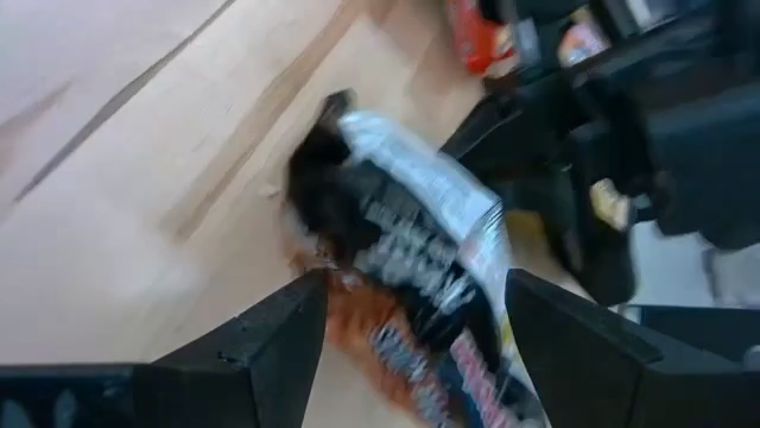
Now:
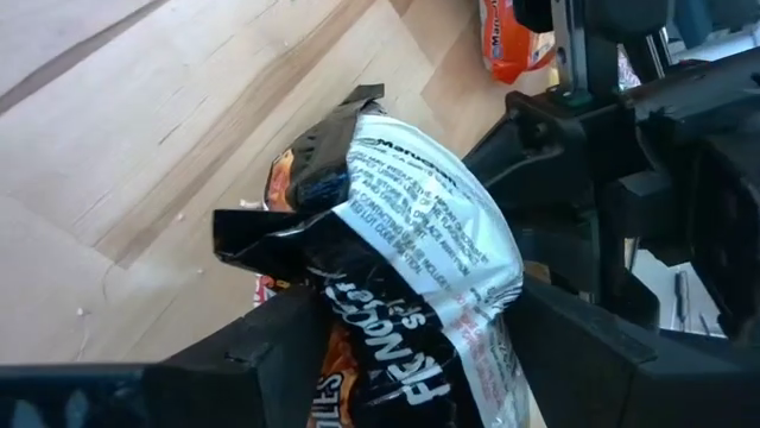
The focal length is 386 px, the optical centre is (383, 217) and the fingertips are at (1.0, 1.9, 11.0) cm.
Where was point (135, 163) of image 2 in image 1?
[177, 168]
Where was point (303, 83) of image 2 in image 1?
[302, 92]
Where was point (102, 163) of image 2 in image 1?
[154, 171]
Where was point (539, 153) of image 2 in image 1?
[506, 117]
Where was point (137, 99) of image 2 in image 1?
[175, 118]
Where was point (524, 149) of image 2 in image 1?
[497, 118]
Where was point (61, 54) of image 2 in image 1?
[119, 92]
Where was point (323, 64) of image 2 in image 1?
[317, 75]
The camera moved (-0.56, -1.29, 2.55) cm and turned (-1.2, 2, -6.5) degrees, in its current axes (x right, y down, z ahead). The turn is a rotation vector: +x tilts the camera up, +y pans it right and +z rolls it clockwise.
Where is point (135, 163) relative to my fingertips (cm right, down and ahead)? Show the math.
In image 1: (177, 168)
Lens distortion: small
Corrected for the turn = (177, 168) rotated by (1.2, -2, 6.5) degrees = (166, 134)
Shift in x = 166 - 135 = 31 px
Pixels from centre = 166 - 383 = -217 px
Depth = (focal length * move right - pixels from centre * move ahead) / shift = (386 * (-0.56) - (-217) * 2.55) / 31 = (-216.16 - (-553.35)) / 31 = 337.19 / 31 = 10.9 cm
Right of the camera = (x - centre x) * depth / focal length = (135 - 383) * 10.9 / 386 = -7.0 cm
Down from the camera = (y - centre y) * depth / focal length = (163 - 217) * 10.9 / 386 = -1.5 cm
Offset = (right, down, depth) - fingertips = (-7.0, -1.5, 10.9) - (1.0, 1.9, 11.0) = (-8.0, -3.4, -0.1) cm
Is that point where the fingertips would close? no
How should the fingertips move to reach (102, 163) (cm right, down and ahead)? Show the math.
In image 1: (154, 171)
Lens distortion: small
Corrected for the turn = (154, 171) rotated by (1.2, -2, 6.5) degrees = (142, 135)
Shift in x = 142 - 102 = 40 px
Pixels from centre = 142 - 383 = -241 px
Depth = (focal length * move right - pixels from centre * move ahead) / shift = (386 * (-0.56) - (-241) * 2.55) / 40 = (-216.16 - (-614.55)) / 40 = 398.39 / 40 = 10.0 cm
Right of the camera = (x - centre x) * depth / focal length = (102 - 383) * 10.0 / 386 = -7.3 cm
Down from the camera = (y - centre y) * depth / focal length = (163 - 217) * 10.0 / 386 = -1.4 cm
Offset = (right, down, depth) - fingertips = (-7.3, -1.4, 10.0) - (1.0, 1.9, 11.0) = (-8.3, -3.3, -1.0) cm
Is that point where the fingertips would close? no
